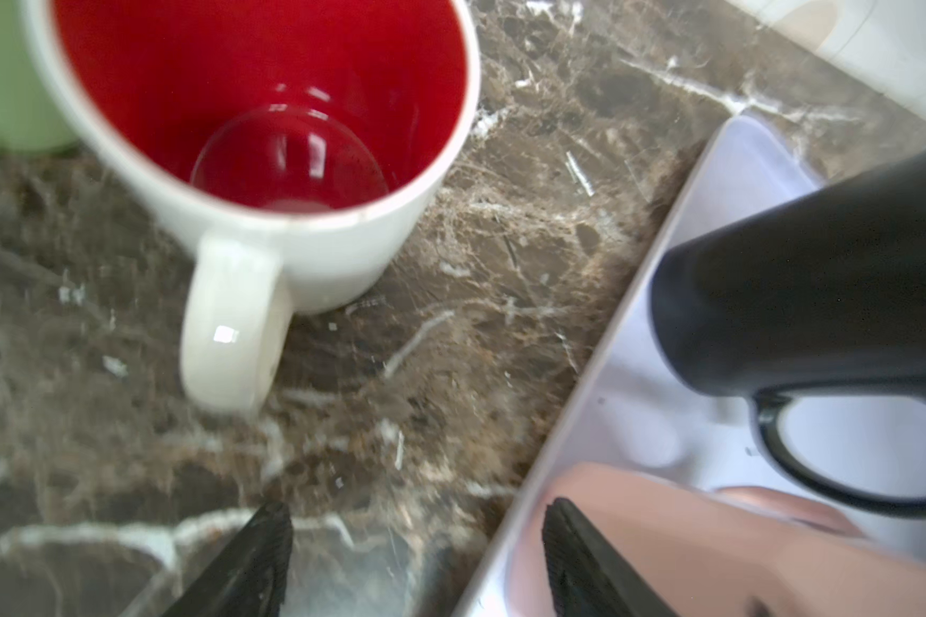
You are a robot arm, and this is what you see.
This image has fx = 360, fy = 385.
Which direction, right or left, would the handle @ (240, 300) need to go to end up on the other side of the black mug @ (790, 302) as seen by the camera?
right
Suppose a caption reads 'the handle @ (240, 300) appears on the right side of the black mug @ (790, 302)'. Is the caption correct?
no
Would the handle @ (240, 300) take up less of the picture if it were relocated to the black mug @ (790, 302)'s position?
yes
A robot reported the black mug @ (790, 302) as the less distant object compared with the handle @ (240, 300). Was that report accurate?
no
